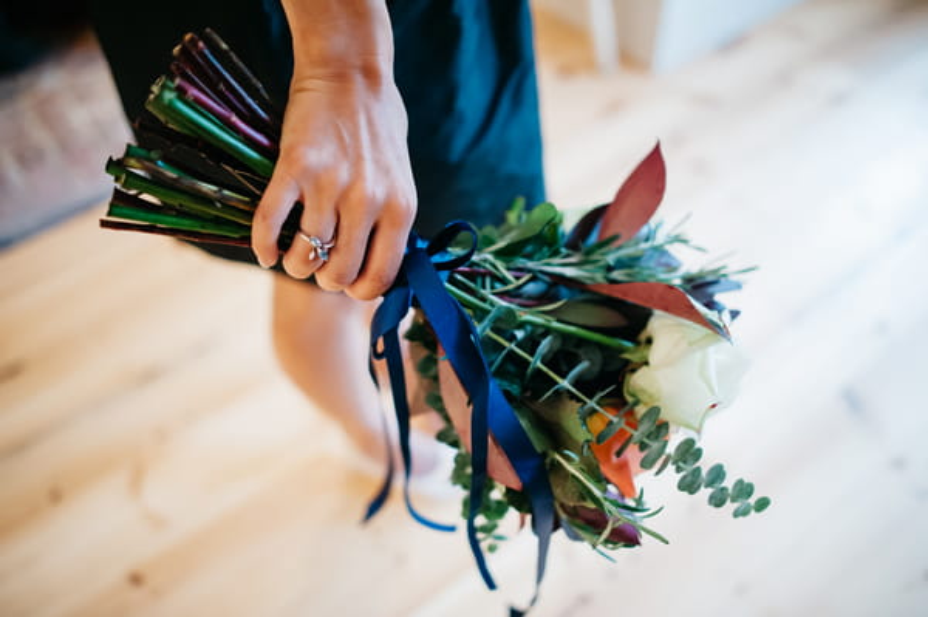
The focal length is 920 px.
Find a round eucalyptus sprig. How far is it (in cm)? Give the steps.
Location: (690, 467)
Edges: (634, 429), (763, 511)
Size in the image = sqrt((763 - 634)^2 + (511 - 429)^2) = 153 px
Physical size: about 8.4 cm
Depth = focal length * physical size / size in the image = 920 * 8.4 / 153 = 50.5 cm
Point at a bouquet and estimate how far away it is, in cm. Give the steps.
Location: (491, 322)
Edges: (143, 118), (769, 503)
Size in the image = sqrt((769 - 143)^2 + (503 - 118)^2) = 735 px
Physical size: about 43.2 cm
Depth = focal length * physical size / size in the image = 920 * 43.2 / 735 = 54.1 cm
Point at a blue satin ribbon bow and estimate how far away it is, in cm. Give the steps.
Location: (474, 382)
Edges: (409, 243), (532, 602)
Size in the image = sqrt((532 - 409)^2 + (602 - 243)^2) = 379 px
Physical size: about 21.9 cm
Depth = focal length * physical size / size in the image = 920 * 21.9 / 379 = 53.2 cm
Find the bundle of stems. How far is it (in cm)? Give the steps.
Location: (198, 150)
Edges: (175, 235), (228, 47)
Size in the image = sqrt((228 - 175)^2 + (235 - 47)^2) = 195 px
Physical size: about 10.4 cm
Depth = focal length * physical size / size in the image = 920 * 10.4 / 195 = 49.1 cm
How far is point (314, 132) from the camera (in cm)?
47.9
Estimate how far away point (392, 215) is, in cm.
49.7
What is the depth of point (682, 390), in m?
0.51
